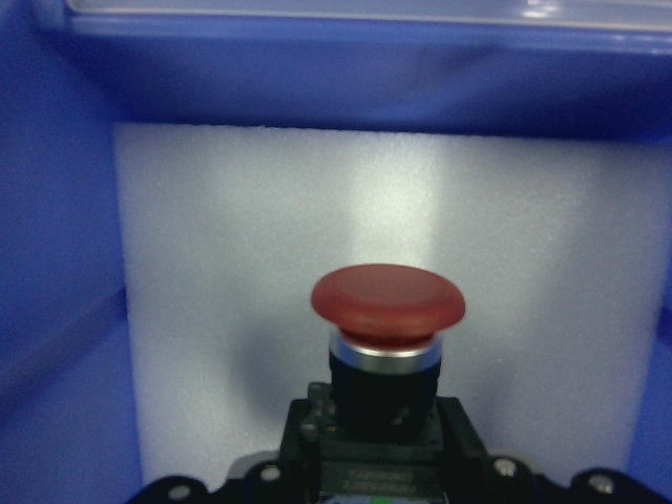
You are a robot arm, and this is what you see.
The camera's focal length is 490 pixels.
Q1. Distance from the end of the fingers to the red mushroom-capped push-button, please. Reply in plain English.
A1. The distance from the fingertips to the red mushroom-capped push-button is 60 millimeters.

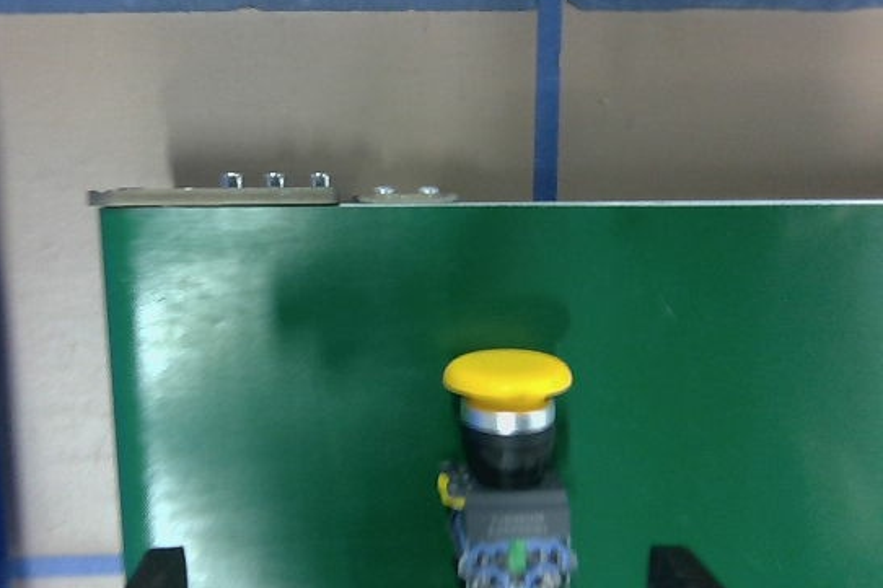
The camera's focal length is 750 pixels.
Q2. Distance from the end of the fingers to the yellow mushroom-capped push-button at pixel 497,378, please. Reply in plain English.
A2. The distance from the fingertips to the yellow mushroom-capped push-button at pixel 497,378 is 104 millimeters.

